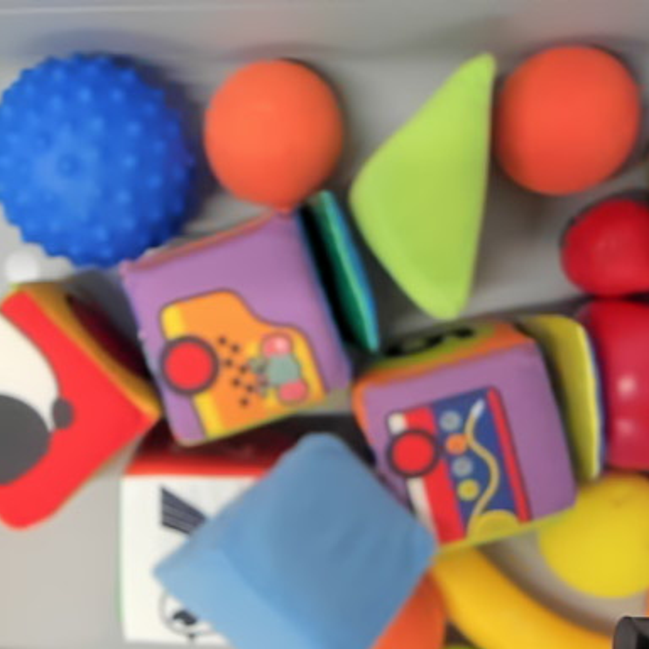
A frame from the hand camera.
Input: With the gripper opened to 5 cm, will the blue foam block at (306, 567) fit between the fingers?
(A) Yes
(B) No
Output: B
